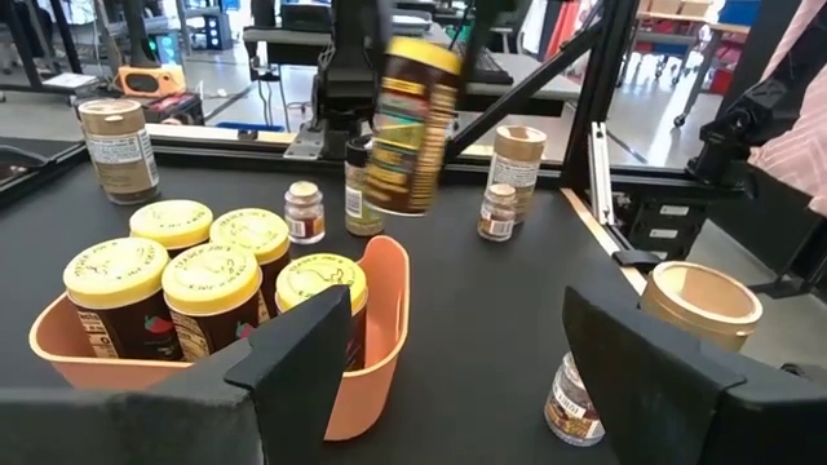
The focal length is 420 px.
- Direction to move the wide tan-lidded jar at <693, 296> so it's aligned with the gripper (right/left, image frame)?
Options: left | right
- left
- How far should the wide tan-lidded jar at <693, 296> move left/right, up/down and forward/back, in the camera's frame, to reach where the yellow-lidded jar at <211, 282> is?
Options: 27.0 cm to the right / 1.1 cm up / 2.5 cm back | 27.0 cm to the left / 1.1 cm up / 2.5 cm back
- 27.0 cm to the left / 1.1 cm up / 2.5 cm back
